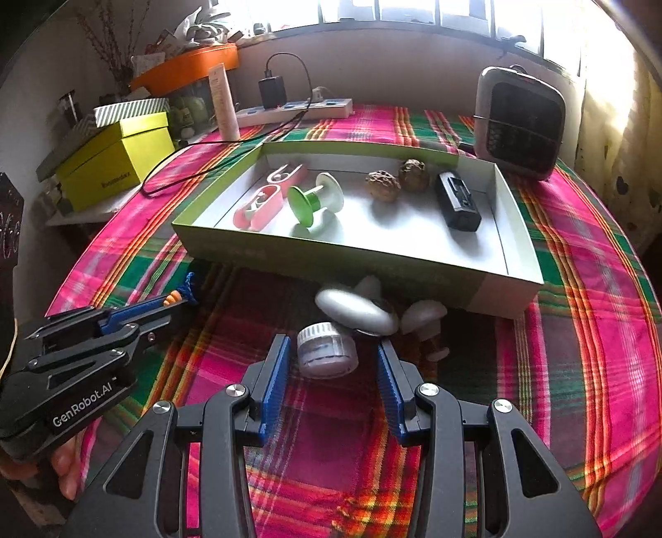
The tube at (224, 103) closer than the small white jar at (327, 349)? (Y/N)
N

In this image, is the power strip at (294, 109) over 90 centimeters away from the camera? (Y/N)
N

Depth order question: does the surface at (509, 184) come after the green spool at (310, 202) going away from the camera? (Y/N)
Y

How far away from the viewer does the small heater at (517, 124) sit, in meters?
0.187 meters

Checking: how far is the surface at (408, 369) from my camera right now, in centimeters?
9.1 centimeters

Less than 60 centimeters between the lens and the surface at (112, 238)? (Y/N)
Y

